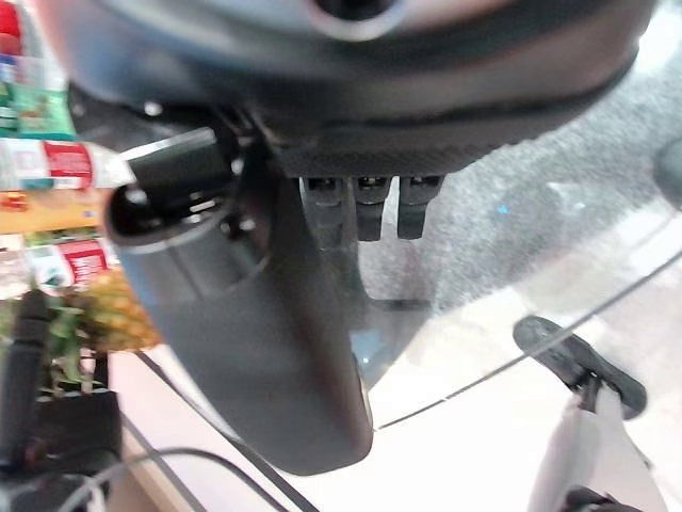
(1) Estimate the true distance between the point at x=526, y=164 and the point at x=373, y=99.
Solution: 519 mm.
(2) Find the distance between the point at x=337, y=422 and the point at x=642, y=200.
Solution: 524 mm.
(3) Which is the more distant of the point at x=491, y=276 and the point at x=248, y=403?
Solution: The point at x=491, y=276.
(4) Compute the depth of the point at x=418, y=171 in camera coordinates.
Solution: 72 mm.
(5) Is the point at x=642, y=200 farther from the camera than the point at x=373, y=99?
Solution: Yes.
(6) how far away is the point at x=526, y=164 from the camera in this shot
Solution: 470 mm.
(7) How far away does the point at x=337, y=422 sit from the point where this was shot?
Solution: 80 mm.
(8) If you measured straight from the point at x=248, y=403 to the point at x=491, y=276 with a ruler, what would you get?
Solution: 539 mm.
